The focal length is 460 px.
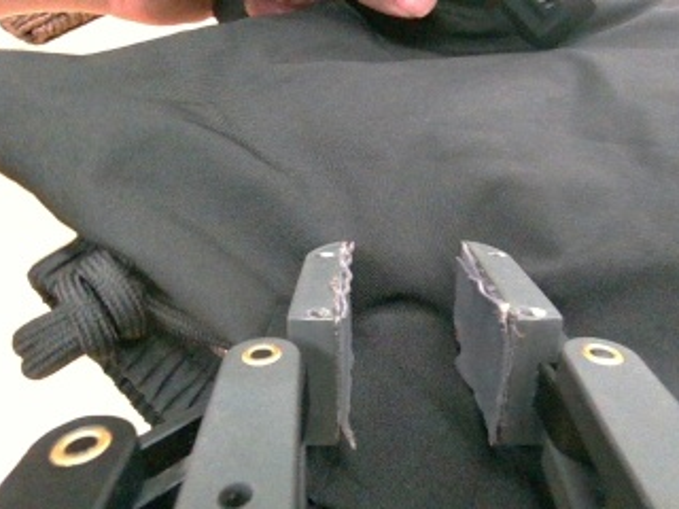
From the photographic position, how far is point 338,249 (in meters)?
0.108

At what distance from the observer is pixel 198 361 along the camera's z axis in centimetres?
12.3

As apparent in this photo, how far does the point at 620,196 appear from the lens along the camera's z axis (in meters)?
0.145

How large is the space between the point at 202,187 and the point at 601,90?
0.157 m

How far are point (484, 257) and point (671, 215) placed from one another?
8.4cm

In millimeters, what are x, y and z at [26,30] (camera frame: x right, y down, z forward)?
(-206, -148, 315)

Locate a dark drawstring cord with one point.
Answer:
(77, 308)

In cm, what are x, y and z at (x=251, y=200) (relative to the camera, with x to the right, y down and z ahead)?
(-2.8, -1.7, 14.8)

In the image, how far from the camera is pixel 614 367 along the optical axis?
64mm

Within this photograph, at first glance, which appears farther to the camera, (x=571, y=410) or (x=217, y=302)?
(x=217, y=302)

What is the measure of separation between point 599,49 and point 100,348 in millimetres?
220

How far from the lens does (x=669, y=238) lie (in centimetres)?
12.7

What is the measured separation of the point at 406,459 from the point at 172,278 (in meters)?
0.076

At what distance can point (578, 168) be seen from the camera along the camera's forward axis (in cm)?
15.6

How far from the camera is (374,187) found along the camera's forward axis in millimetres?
155

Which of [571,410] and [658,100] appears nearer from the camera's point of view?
[571,410]

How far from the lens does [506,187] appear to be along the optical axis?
0.481 ft
